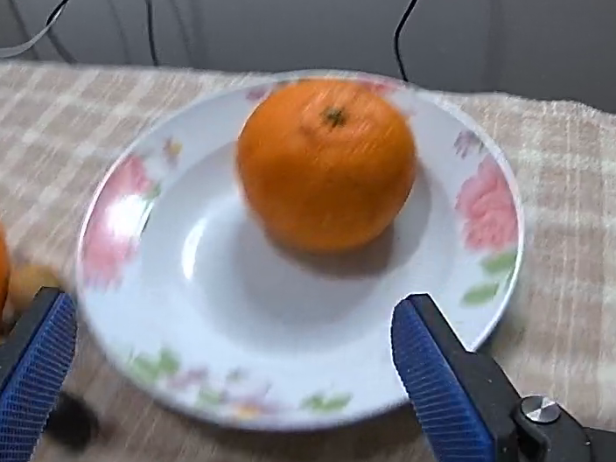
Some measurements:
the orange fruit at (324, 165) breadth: 69 mm.
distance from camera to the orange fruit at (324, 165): 191 mm.
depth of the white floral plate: 221 mm.
